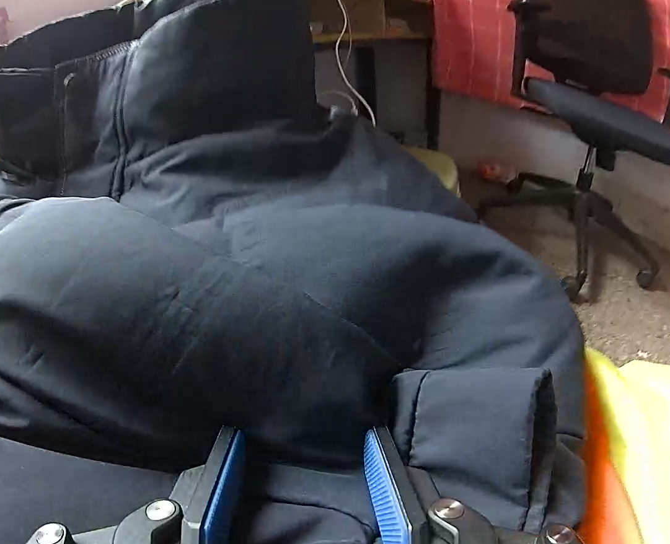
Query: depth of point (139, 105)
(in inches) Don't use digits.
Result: Seven inches.
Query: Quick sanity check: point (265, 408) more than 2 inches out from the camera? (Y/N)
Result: Y.
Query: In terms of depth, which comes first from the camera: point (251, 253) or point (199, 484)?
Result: Point (199, 484).
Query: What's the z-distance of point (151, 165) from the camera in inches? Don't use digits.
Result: Seven inches.
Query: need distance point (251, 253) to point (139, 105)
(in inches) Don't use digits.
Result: Five inches.
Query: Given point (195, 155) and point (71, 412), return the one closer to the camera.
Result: Point (71, 412).
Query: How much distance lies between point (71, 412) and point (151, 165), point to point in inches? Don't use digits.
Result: Five inches.
